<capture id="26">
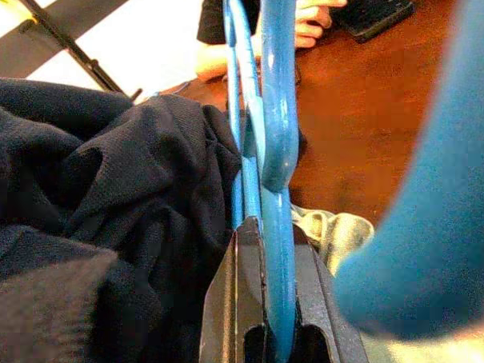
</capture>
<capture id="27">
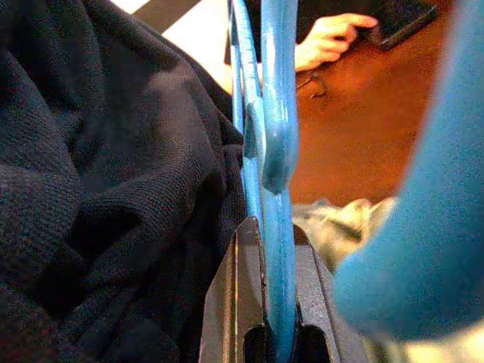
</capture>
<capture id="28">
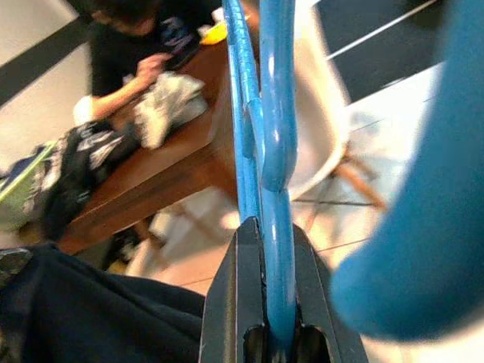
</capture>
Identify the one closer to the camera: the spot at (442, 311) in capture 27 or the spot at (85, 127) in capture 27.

The spot at (442, 311) in capture 27.

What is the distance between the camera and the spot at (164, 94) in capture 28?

60.7cm.

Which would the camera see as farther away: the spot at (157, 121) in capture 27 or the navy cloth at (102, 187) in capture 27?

The spot at (157, 121) in capture 27.

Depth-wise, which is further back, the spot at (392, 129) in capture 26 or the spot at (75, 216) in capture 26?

The spot at (392, 129) in capture 26.

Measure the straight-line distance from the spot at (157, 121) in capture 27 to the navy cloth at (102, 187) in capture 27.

3.7cm.

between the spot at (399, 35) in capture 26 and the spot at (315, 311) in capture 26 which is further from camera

The spot at (399, 35) in capture 26.

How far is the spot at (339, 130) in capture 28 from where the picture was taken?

76.6cm.

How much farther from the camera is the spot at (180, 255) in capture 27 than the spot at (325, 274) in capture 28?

2.2cm.

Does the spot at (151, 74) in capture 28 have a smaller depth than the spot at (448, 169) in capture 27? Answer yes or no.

No.

